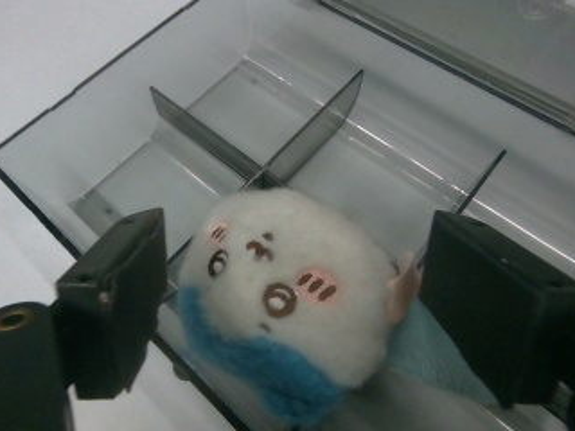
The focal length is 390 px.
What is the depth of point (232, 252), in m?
0.102
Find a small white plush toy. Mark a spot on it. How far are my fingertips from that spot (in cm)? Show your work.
Where the fingertips would meet: at (287, 238), depth ≈ 11.2 cm
Small white plush toy: at (295, 295), depth ≈ 9.1 cm
Ahead = object depth - fingertip depth = 9.1 - 11.2 = -2.1 cm
Right of the fingertips ≈ 0.0 cm
Down from the fingertips ≈ 1.2 cm
Total distance = √(ahead² + right² + down²) = √((-2.1)² + 0.0² + 1.2²) = 2.4 cm
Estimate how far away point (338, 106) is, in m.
0.155
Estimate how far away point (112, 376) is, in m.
0.068
